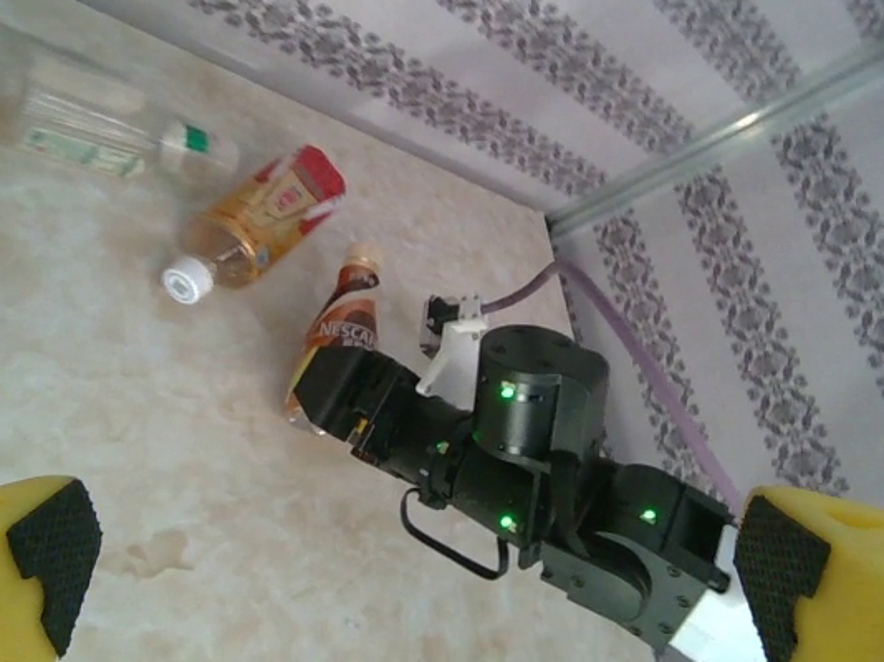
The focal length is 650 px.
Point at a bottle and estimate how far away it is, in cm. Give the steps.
Pixel: (249, 230)
Opposite edges: (227, 197), (274, 261)
Span in pixels = √((274 - 227)² + (261 - 197)²) = 79 px
Actual span ≈ 5.9 cm
Depth = focal length · actual span / span in pixels = 650 · 5.9 / 79 = 48.5 cm
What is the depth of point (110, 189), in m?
0.482
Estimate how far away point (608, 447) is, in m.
0.912
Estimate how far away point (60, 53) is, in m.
0.496
